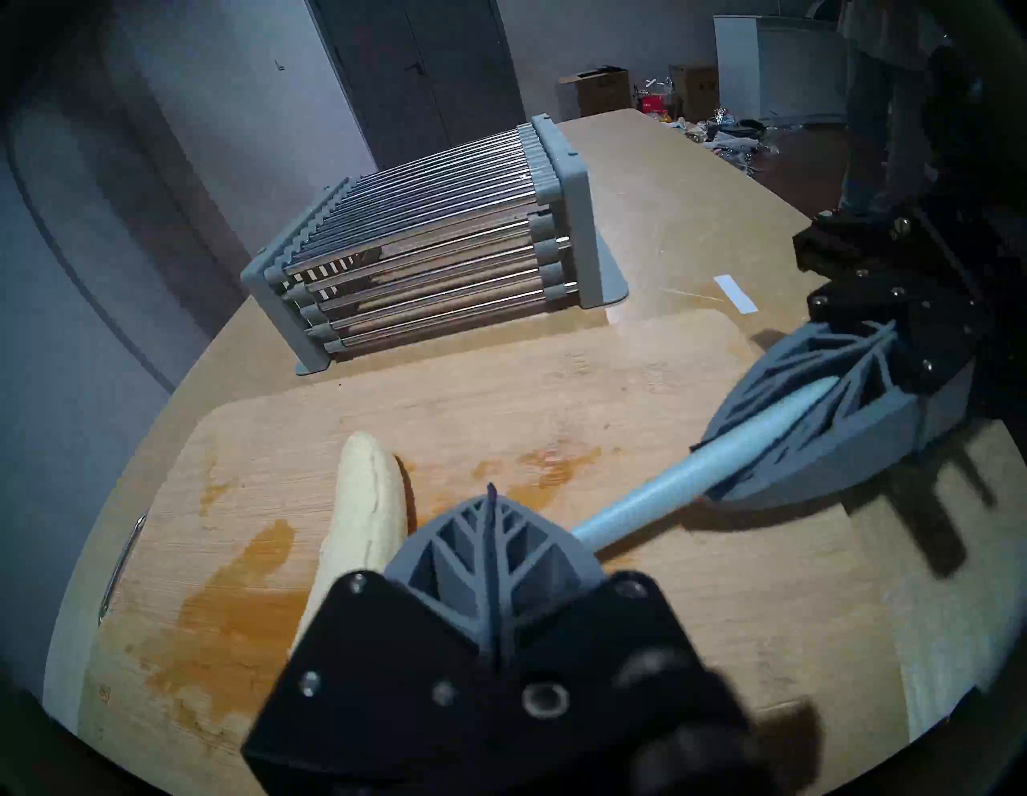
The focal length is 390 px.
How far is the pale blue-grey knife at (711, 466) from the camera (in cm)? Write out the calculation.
True size ≈ 1.1 cm
Edge pixels: (700, 448), (720, 481)
Size in pixels = √((720 − 700)² + (481 − 448)²) = 39 px
Distance = focal length × true size ÷ size in pixels = 390 × 1.1 ÷ 39 = 11.0 cm
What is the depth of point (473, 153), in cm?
32.5
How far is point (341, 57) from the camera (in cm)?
305.3
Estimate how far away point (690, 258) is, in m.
0.276
